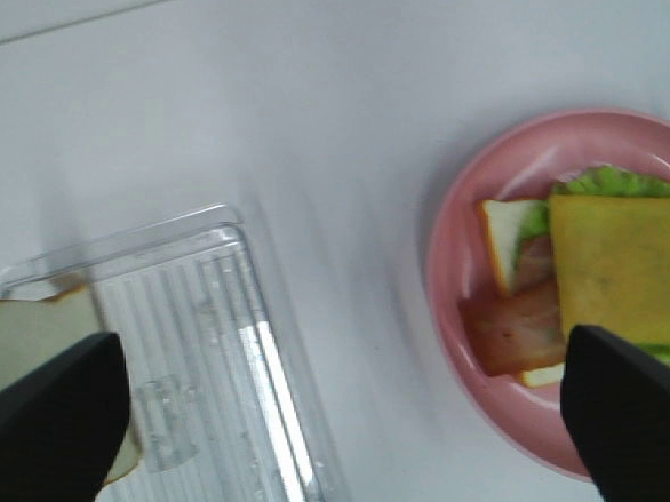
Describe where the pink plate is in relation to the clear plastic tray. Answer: The pink plate is to the right of the clear plastic tray.
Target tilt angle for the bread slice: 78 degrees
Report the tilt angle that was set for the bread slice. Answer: The target tilt angle for the bread slice is 78 degrees.
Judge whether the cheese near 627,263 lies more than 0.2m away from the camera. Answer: yes
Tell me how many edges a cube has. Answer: A cube has 12 edges.
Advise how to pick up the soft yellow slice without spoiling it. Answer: Lift it gently, with very light pressure.
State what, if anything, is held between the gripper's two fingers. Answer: Nothing is held between the gripper's fingers, which are spread apart.
